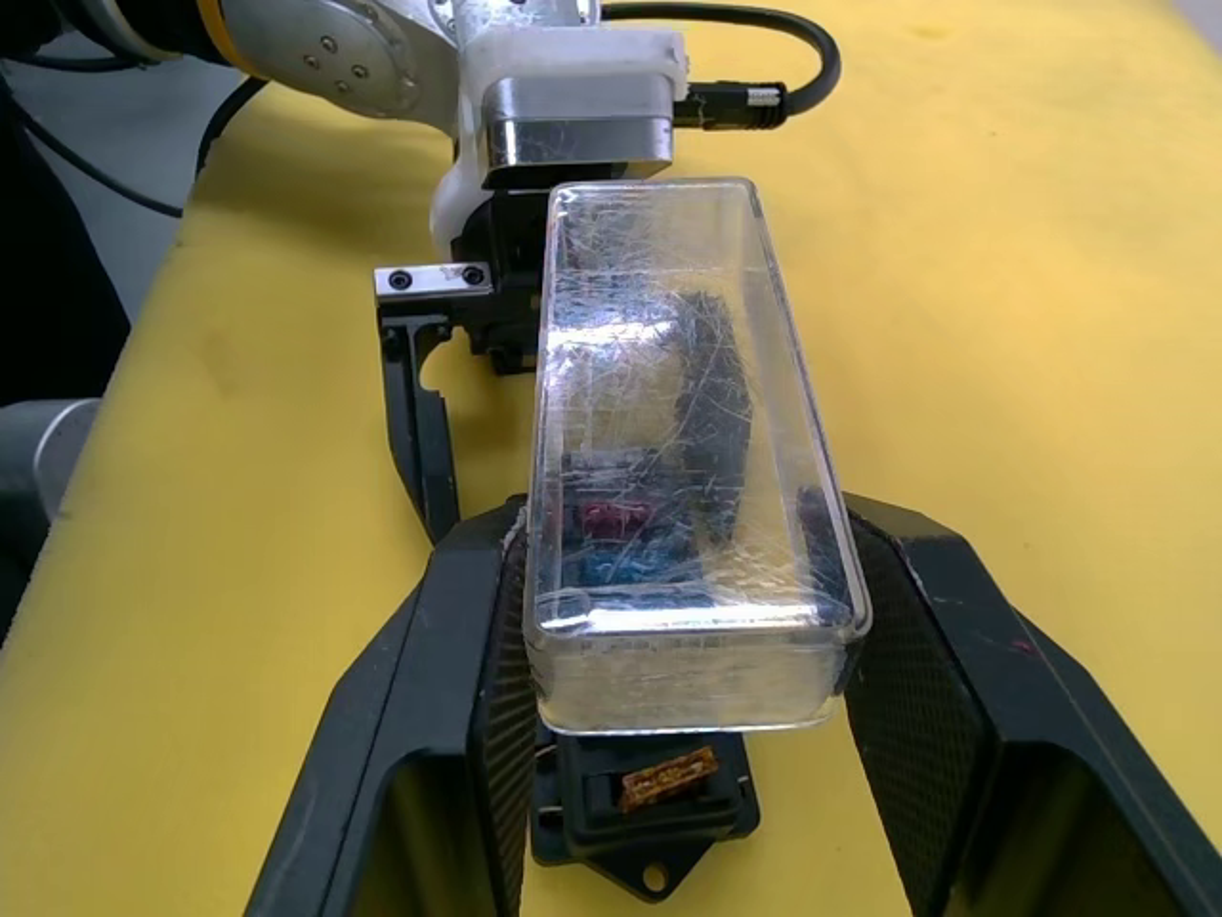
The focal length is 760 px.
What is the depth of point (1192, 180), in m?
0.339
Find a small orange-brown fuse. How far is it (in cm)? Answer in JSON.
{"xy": [669, 778], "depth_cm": 16.1}
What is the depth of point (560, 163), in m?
0.150
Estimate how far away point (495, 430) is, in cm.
22.8
